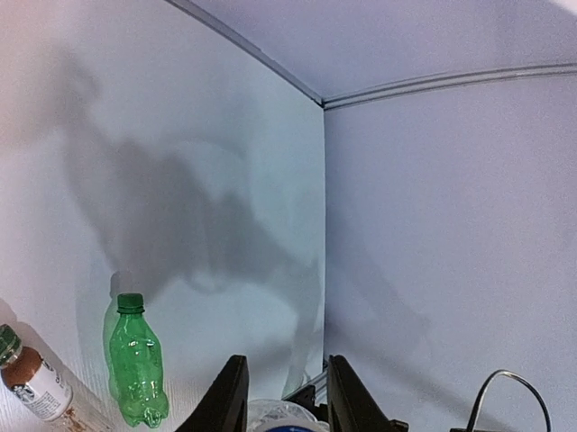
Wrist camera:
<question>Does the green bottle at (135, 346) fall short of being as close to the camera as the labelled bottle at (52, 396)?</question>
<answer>Yes</answer>
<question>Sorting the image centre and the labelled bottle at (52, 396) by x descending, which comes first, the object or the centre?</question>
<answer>The centre</answer>
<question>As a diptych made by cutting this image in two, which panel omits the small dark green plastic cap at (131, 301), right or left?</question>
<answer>Right</answer>
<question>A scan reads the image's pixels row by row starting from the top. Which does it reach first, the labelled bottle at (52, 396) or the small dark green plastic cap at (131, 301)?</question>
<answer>The small dark green plastic cap</answer>
